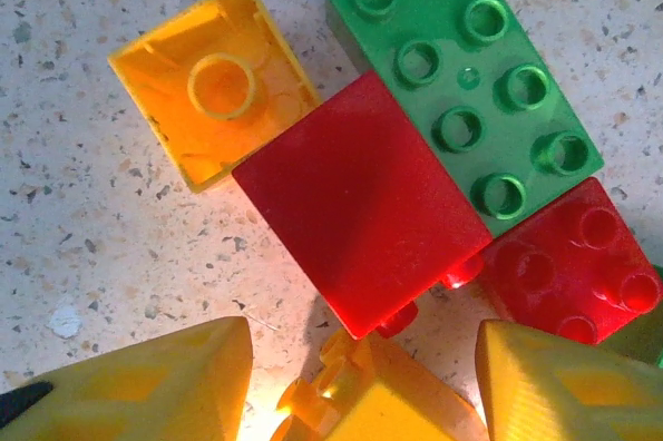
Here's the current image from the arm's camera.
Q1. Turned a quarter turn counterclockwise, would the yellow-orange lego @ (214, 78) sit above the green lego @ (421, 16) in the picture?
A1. No

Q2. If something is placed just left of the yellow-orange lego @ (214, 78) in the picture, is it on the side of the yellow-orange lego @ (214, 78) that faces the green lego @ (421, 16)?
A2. No

